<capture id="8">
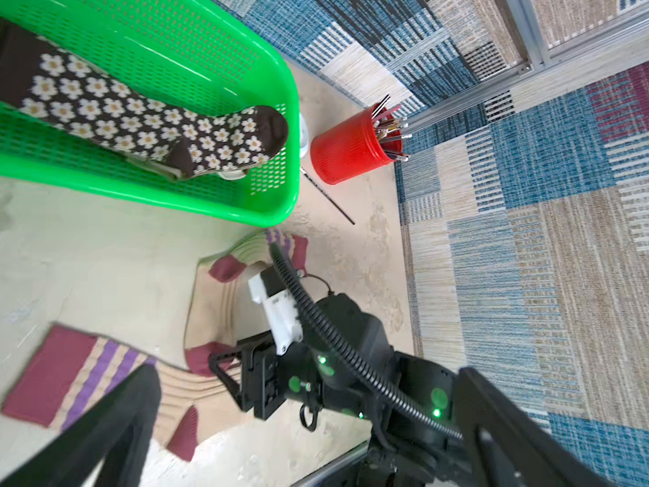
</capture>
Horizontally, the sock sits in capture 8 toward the left.
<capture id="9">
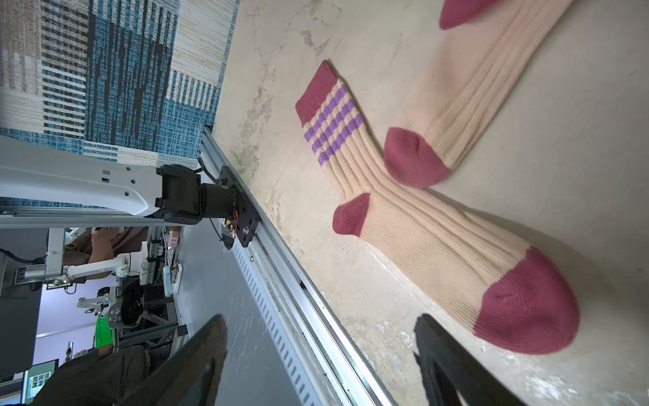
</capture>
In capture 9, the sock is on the right.
